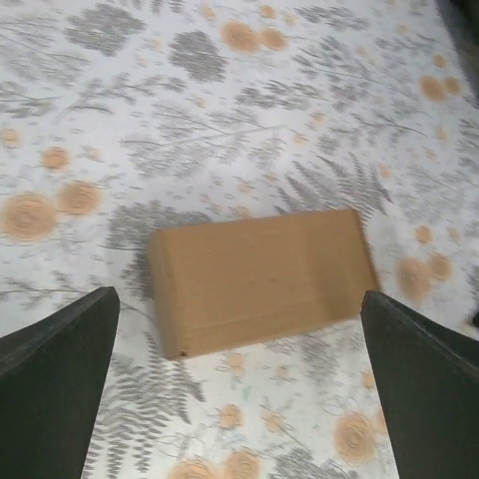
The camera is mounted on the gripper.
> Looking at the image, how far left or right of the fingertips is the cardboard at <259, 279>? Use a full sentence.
Measured left/right from the fingertips, the cardboard at <259, 279> sits 0.011 meters to the right.
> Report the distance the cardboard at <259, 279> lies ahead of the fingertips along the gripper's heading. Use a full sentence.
The axial distance from the jaws to the cardboard at <259, 279> is 0.108 meters.
